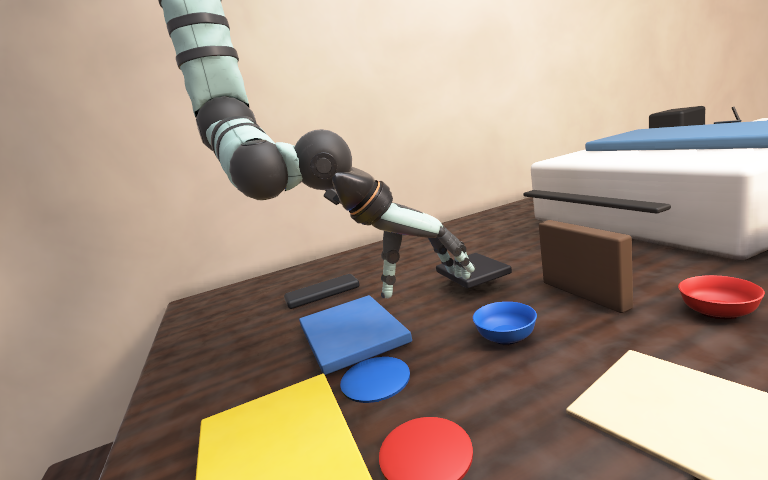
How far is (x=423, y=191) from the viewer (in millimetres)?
1433

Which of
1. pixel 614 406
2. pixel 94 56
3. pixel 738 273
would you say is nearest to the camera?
pixel 614 406

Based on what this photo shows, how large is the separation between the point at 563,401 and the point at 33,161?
4.240ft

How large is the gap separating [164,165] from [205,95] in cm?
56.9

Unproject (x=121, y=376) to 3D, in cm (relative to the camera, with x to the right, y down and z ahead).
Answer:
(-77.5, 40.3, 119.2)

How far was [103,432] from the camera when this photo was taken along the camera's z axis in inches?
47.34

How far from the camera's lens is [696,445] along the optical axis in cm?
40.0

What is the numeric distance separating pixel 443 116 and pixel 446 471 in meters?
1.198

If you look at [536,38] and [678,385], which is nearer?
[678,385]

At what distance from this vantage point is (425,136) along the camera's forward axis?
139.7 cm

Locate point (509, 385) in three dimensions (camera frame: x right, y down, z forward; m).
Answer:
(0.171, 0.198, 0.549)

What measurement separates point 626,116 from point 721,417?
161.3cm

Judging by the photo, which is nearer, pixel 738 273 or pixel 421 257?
pixel 738 273

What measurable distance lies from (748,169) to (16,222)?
161.6 cm

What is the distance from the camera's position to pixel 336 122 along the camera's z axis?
127.8 cm

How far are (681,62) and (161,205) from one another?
2140 millimetres

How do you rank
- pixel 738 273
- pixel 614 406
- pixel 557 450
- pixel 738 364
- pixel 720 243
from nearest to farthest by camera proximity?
pixel 557 450
pixel 614 406
pixel 738 364
pixel 738 273
pixel 720 243

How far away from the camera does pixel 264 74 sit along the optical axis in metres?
1.178

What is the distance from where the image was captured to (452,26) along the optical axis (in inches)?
53.43

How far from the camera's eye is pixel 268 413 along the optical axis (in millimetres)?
549

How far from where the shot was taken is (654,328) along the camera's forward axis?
0.610m

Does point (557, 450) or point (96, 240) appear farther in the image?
point (96, 240)

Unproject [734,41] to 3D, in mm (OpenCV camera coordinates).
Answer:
(1616, -915, 1860)
